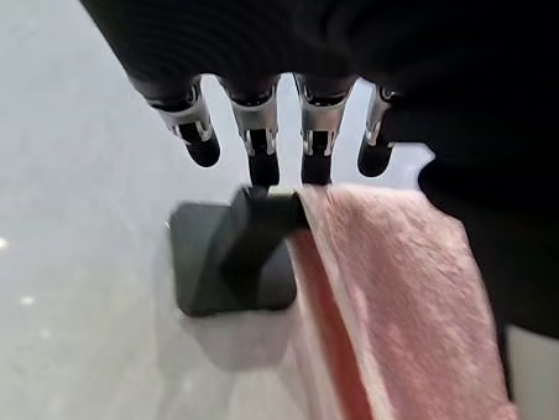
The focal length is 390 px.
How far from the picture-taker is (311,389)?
209mm

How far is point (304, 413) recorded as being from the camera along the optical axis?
0.665ft

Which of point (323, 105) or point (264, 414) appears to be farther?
point (264, 414)

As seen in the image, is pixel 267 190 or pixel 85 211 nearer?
pixel 267 190

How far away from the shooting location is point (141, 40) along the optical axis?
0.076 m

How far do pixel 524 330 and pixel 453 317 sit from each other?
0.482 ft

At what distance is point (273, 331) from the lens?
0.218 meters

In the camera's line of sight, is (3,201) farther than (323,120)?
Yes

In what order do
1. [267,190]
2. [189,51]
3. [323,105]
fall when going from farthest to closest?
[267,190] > [323,105] > [189,51]

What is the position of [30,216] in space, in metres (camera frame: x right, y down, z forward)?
(-0.128, 0.004, 0.205)

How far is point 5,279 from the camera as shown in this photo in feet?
0.615

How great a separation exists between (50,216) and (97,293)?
4.9 cm

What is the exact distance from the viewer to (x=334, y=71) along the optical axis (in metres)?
0.090

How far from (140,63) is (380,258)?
15.4 cm

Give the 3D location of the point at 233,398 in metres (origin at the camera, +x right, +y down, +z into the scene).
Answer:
(-0.024, 0.097, 0.195)

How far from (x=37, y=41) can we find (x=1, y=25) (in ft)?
0.069

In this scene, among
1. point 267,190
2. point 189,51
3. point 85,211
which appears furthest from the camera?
point 85,211

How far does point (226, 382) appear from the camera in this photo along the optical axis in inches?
7.78

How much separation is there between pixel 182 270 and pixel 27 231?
3.07 inches

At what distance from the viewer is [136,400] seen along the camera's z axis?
18.1 cm

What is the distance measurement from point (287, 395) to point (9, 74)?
0.244 m

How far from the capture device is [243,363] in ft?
0.671

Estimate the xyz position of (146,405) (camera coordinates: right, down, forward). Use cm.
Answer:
(-6.2, 9.2, 18.1)
